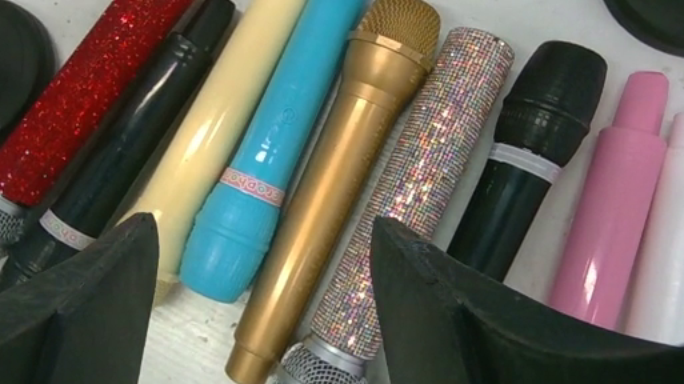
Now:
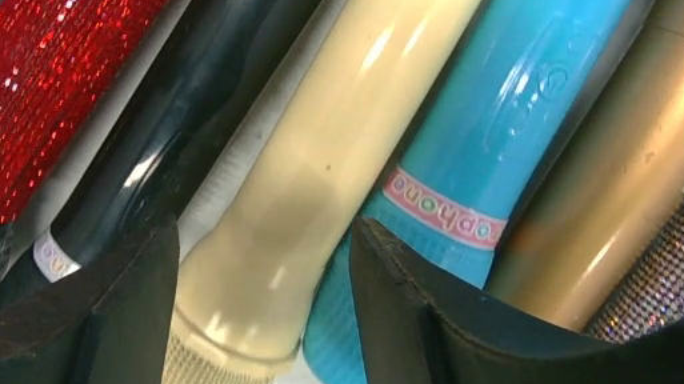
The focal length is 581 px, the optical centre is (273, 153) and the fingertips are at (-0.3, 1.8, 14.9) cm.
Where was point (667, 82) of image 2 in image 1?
[344, 115]
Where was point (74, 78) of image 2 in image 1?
[70, 133]
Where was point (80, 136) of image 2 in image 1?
[70, 162]
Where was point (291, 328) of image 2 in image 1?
[174, 255]
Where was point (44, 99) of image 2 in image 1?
[56, 143]
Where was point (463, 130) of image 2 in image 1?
[257, 144]
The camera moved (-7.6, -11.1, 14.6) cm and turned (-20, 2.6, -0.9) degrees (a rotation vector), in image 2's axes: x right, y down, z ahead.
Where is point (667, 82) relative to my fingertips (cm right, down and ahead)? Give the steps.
Match in image 1: (344, 115)
Lens distortion: small
Without the rotation = (344, 115) rotated by (20, -2.6, 0.9) degrees = (325, -101)
Shift in x = 325 − 667 = -342 px
Pixels from centre = 325 − 273 = 52 px
Depth = (focal length × move right − pixels from centre × move ahead) / shift = (581 × (-7.6) − 52 × 14.6) / (-342) = (-4415.6 − 759.2) / (-342) = -5174.8 / (-342) = 15.1 cm
Right of the camera ≈ 10.4 cm
Down from the camera ≈ -1.9 cm
From the fingertips = (right, down, depth) − fingertips = (10.4, -1.9, 15.1) − (-0.3, 1.8, 14.9) = (10.7, -3.7, 0.2) cm
Between the fingers? no
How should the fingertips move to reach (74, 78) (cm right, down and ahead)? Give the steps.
Match in image 1: (70, 133)
Lens distortion: small
Without the rotation = (70, 133) rotated by (20, -2.6, 0.9) degrees = (24, -88)
Shift in y = -88 − 78 = -166 px
Pixels from centre = -88 − 153 = -241 px
Depth = (focal length × move down − pixels from centre × move ahead) / shift = (581 × (-11.1) − (-241) × 14.6) / (-166) = (-6449.1 − (-3518.6)) / (-166) = -2930.5 / (-166) = 17.7 cm
Right of the camera = (x − centre x) × depth / focal length = (74 − 273) × 17.7 / 581 = -6.1 cm
Down from the camera = (y − centre y) × depth / focal length = (78 − 153) × 17.7 / 581 = -2.3 cm
From the fingertips = (right, down, depth) − fingertips = (-6.1, -2.3, 17.7) − (-0.3, 1.8, 14.9) = (-5.8, -4.1, 2.8) cm
Between the fingers? no
